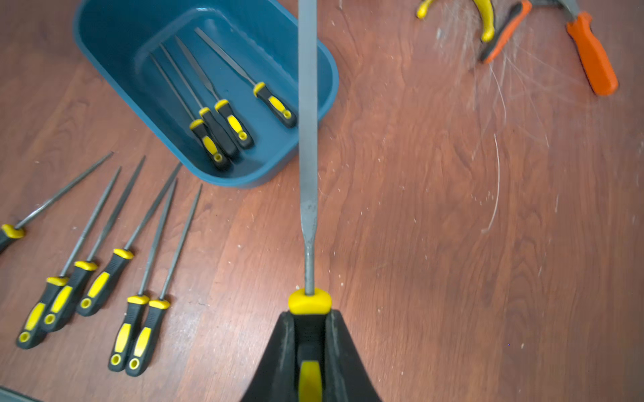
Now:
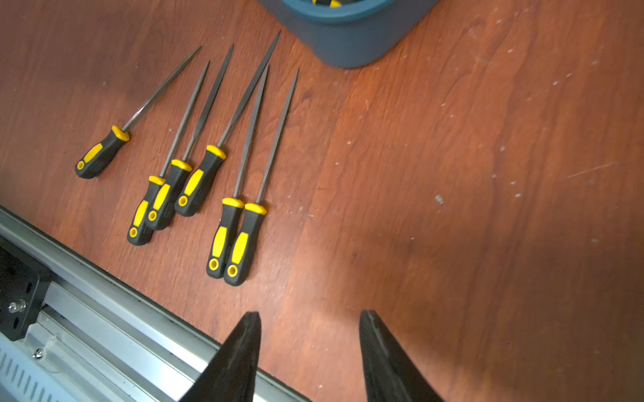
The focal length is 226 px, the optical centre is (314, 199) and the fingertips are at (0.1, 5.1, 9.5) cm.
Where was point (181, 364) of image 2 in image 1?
out of view
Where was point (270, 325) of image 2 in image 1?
out of view
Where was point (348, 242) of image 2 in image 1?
[236, 324]
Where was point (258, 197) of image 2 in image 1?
[162, 293]
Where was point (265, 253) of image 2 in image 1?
[167, 340]
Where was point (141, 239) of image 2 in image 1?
[33, 341]
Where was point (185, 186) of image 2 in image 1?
[89, 288]
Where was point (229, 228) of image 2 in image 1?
[133, 324]
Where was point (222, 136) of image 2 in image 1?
[131, 238]
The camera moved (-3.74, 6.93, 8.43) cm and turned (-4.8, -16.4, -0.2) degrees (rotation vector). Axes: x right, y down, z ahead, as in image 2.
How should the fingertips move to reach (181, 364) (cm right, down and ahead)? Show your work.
Same point in image 1: out of view, so can't triangulate
Depth by eye ~ 19.3 cm
Right of the camera ~ -11.4 cm
Down from the camera ~ 13.2 cm
Offset = (right, down, depth) - fingertips = (-11.4, 13.2, 19.3) - (0.1, 5.1, 9.5) = (-11.5, 8.1, 9.8) cm
Would closing now pinch that exact spot? no
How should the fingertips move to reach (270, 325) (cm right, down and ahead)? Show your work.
Same point in image 1: out of view, so can't triangulate
Depth by eye ~ 17.9 cm
Right of the camera ~ -3.5 cm
Down from the camera ~ 9.4 cm
Offset = (right, down, depth) - fingertips = (-3.5, 9.4, 17.9) - (0.1, 5.1, 9.5) = (-3.6, 4.3, 8.4) cm
Would closing now pinch that exact spot? no
